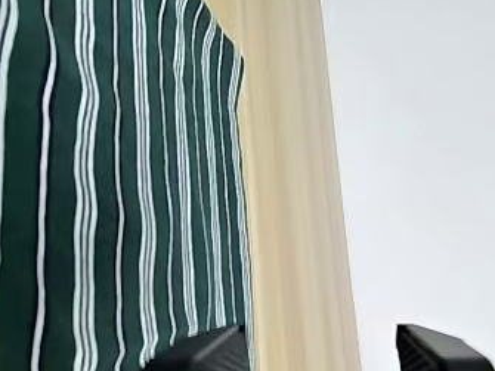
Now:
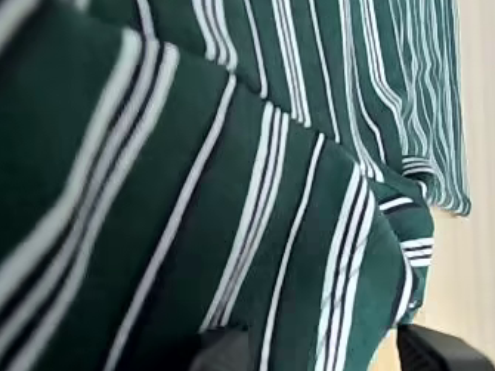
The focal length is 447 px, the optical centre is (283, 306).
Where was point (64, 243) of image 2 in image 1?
moved
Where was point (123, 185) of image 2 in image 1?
moved
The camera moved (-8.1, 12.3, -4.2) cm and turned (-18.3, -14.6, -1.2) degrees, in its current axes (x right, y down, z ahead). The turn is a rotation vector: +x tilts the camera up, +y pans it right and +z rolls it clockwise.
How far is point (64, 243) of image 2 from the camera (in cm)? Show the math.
Match in image 1: it moved, so can't triangulate
Depth ~ 8.0 cm
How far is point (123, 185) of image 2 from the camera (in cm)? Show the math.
Match in image 1: it moved, so can't triangulate
Depth ~ 8.7 cm
